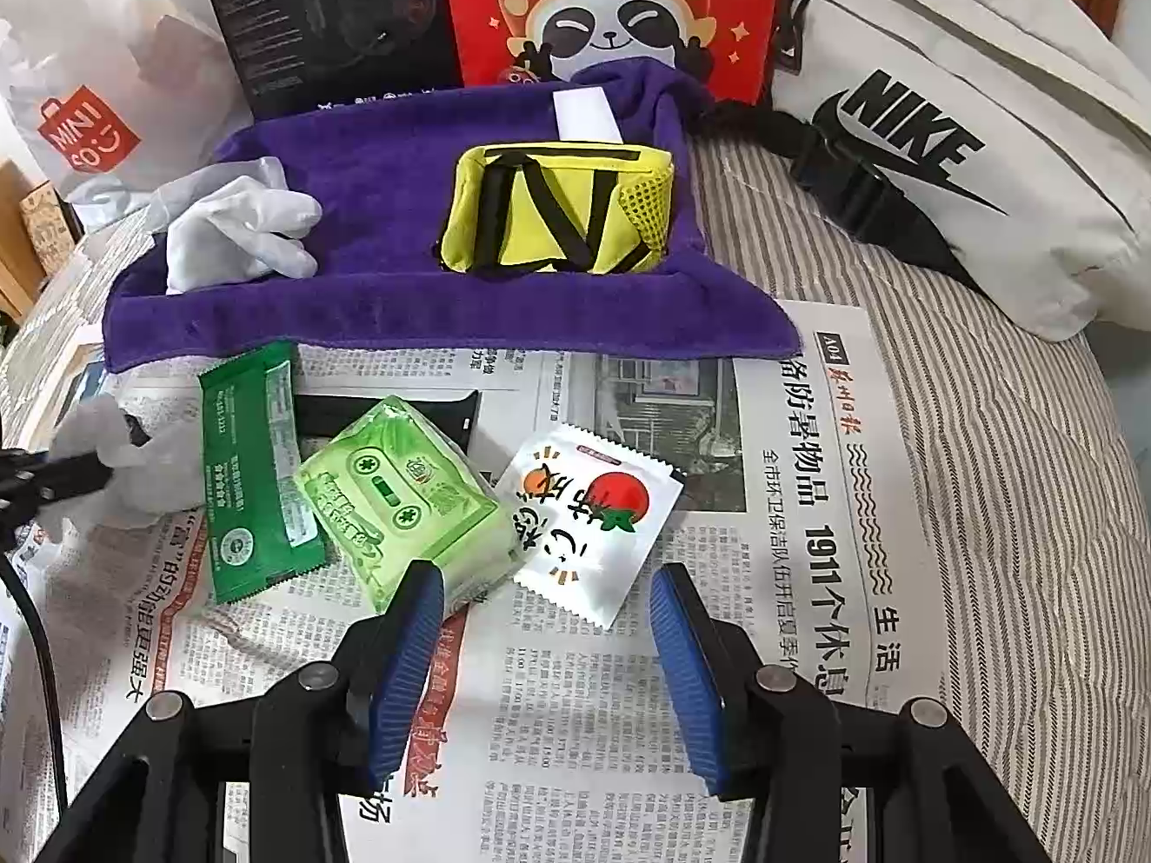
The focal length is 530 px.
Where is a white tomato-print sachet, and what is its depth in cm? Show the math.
Position in the image: (588, 522)
Opposite edges: (535, 592), (614, 442)
Size in the image = sqrt((614 - 535)^2 + (592 - 442)^2) = 170 px
Actual size ≈ 6.3 cm
Depth = focal length * actual size / size in the image = 530 * 6.3 / 170 = 19.6 cm
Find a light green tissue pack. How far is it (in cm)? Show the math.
Position in the image: (406, 501)
Opposite edges: (348, 563), (472, 467)
Size in the image = sqrt((472 - 348)^2 + (563 - 467)^2) = 157 px
Actual size ≈ 5.4 cm
Depth = focal length * actual size / size in the image = 530 * 5.4 / 157 = 18.2 cm
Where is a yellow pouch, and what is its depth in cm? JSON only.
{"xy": [562, 209], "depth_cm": 22.7}
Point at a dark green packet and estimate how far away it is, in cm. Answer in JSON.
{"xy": [258, 474], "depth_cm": 21.1}
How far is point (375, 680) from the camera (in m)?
0.078
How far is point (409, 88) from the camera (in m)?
0.360
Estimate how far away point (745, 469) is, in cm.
20.0
